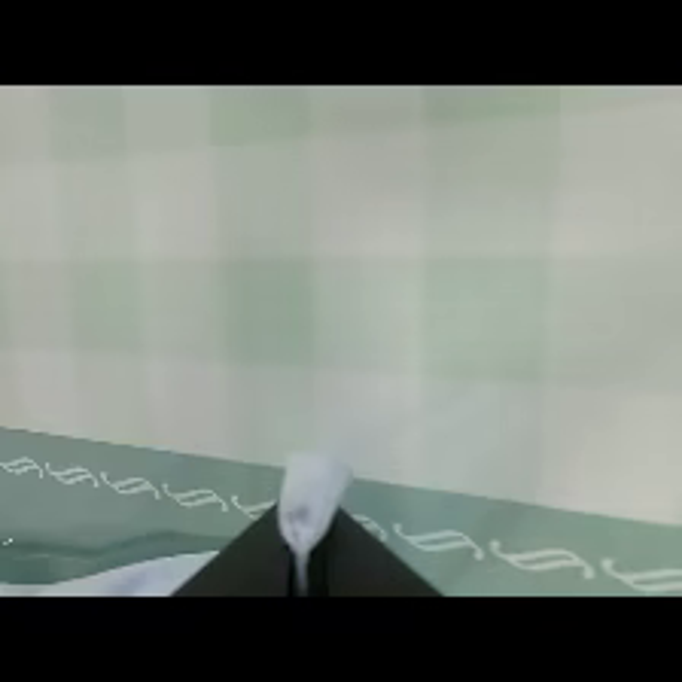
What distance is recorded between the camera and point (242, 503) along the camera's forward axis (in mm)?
287

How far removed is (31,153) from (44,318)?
7.0cm

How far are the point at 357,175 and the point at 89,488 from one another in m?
0.191

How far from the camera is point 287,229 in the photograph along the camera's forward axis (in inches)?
9.82

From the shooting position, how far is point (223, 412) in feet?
0.921

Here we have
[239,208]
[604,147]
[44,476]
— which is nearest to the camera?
[604,147]

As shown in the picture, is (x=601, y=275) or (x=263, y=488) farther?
(x=263, y=488)

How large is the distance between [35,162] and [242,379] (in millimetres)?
130

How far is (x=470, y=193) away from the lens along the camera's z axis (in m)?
0.218

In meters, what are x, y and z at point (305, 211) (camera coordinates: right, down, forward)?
(0.004, -0.059, 0.245)

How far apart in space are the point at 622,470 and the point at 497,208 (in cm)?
8.9

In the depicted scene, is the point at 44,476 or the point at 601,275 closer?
the point at 601,275

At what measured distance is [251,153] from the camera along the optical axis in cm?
24.9

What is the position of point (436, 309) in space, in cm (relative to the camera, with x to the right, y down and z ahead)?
(4.7, -2.4, 23.1)

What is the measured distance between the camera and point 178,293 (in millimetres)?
278

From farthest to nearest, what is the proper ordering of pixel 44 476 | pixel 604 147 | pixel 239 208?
pixel 44 476
pixel 239 208
pixel 604 147

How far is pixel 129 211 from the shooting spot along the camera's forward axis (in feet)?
0.917

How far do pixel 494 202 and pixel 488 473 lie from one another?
0.089 meters

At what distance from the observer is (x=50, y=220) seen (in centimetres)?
30.0

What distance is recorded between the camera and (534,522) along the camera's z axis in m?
0.232

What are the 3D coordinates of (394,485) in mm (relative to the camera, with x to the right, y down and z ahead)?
(36, 38, 253)
